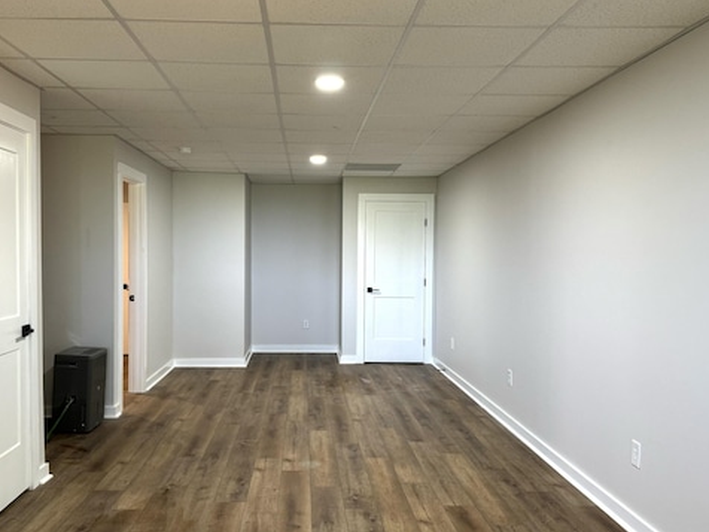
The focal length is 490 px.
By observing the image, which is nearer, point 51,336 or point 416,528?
point 416,528

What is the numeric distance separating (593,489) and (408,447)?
3.97 feet

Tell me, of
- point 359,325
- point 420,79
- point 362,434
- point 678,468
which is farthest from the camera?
point 359,325

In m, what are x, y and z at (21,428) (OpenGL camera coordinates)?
(-1.91, -0.93, -2.70)

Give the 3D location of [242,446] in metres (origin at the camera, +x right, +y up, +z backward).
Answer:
(-0.83, -1.32, -3.56)

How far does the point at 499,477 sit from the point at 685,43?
2.54m

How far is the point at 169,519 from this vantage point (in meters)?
2.53

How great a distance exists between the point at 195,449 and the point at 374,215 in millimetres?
3724

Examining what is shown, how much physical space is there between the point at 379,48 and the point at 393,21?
0.86 ft

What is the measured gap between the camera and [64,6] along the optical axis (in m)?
1.91

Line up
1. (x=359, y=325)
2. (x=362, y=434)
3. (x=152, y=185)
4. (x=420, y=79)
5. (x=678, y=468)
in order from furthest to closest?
(x=359, y=325)
(x=152, y=185)
(x=362, y=434)
(x=420, y=79)
(x=678, y=468)

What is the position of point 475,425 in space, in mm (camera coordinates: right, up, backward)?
(1000, -1327, -4166)

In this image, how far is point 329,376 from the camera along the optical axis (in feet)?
18.7

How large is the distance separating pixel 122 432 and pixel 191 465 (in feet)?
3.00

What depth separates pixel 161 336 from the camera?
5.44m

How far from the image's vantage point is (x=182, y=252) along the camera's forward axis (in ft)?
19.4

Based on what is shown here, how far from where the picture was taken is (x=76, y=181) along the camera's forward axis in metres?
3.95

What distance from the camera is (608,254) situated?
9.32 feet

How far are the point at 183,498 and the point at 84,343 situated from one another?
1.90 meters

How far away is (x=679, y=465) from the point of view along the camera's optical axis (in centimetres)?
229

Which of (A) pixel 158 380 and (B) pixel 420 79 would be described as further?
(A) pixel 158 380

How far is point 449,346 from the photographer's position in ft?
19.1
